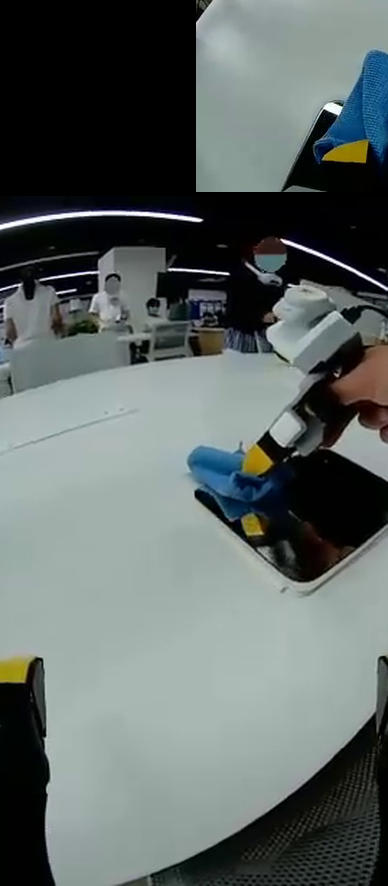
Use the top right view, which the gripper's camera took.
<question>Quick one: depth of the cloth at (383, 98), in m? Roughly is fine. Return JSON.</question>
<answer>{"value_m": 0.10}</answer>
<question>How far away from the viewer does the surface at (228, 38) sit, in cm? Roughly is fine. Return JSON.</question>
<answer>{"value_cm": 36}</answer>
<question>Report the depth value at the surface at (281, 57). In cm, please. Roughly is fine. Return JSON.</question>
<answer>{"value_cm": 24}</answer>
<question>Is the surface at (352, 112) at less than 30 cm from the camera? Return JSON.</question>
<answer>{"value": true}</answer>
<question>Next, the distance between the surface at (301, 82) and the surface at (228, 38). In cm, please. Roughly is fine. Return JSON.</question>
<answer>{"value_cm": 23}</answer>
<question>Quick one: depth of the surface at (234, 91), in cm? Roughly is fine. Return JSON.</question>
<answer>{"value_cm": 27}</answer>
